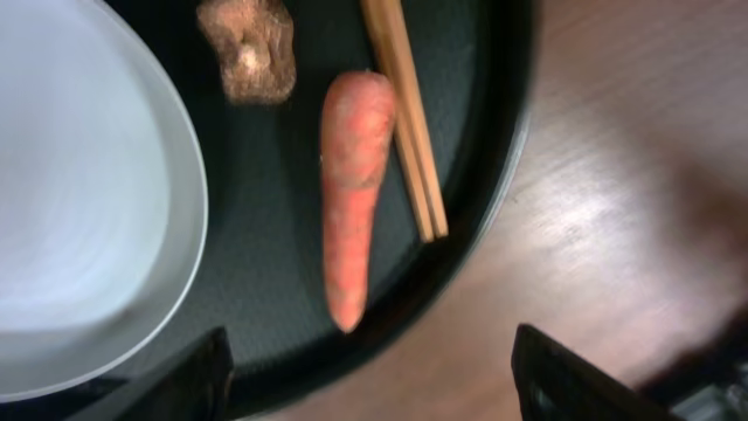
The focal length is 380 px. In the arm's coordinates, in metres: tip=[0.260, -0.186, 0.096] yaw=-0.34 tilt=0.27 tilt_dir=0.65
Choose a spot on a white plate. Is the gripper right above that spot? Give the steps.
White plate: pixel (105, 191)
Spot straight below the gripper: (345, 243)
Error right in the image ≈ -0.106 m
Error up in the image ≈ 0.024 m
Image right, in the arm's axes = (cos(yaw), sin(yaw)) = (cos(-0.34), sin(-0.34)) = (0.943, -0.333)
Image up, in the arm's axes = (-sin(yaw), cos(yaw)) = (0.333, 0.943)
Move = error right × image right + error up × image up = -0.106 × (0.943, -0.333) + 0.024 × (0.333, 0.943) = (-0.092, 0.058) m
New position = tip + move = (0.260, -0.186) + (-0.092, 0.058) = (0.168, -0.128) m
Length of the move = √((-0.092)² + 0.058²) = 0.109 m
Lined up (within 0.02 m)? 0.109 ≥ 0.02, so no
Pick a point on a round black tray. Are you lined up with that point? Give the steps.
Round black tray: pixel (255, 296)
Spot straight below the gripper: (345, 243)
Error right in the image ≈ -0.044 m
Error up in the image ≈ -0.034 m
Image right, in the arm's axes = (cos(yaw), sin(yaw)) = (cos(-0.34), sin(-0.34)) = (0.943, -0.333)
Image up, in the arm's axes = (-sin(yaw), cos(yaw)) = (0.333, 0.943)
Move = error right × image right + error up × image up = -0.044 × (0.943, -0.333) + (-0.034) × (0.333, 0.943) = (-0.053, -0.017) m
New position = tip + move = (0.260, -0.186) + (-0.053, -0.017) = (0.207, -0.203) m
Length of the move = √((-0.053)² + (-0.017)²) = 0.056 m
Lined up (within 0.02 m)? 0.056 ≥ 0.02, so no
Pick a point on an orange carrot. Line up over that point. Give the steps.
Orange carrot: pixel (359, 101)
Spot straight below the gripper: (345, 243)
Error right in the image ≈ 0.006 m
Error up in the image ≈ 0.064 m
Image right, in the arm's axes = (cos(yaw), sin(yaw)) = (cos(-0.34), sin(-0.34)) = (0.943, -0.333)
Image up, in the arm's axes = (-sin(yaw), cos(yaw)) = (0.333, 0.943)
Move = error right × image right + error up × image up = 0.006 × (0.943, -0.333) + 0.064 × (0.333, 0.943) = (0.027, 0.058) m
New position = tip + move = (0.260, -0.186) + (0.027, 0.058) = (0.287, -0.128) m
Length of the move = √(0.027² + 0.058²) = 0.064 m
Already lined up (within 0.02 m)? 0.064 ≥ 0.02, so no
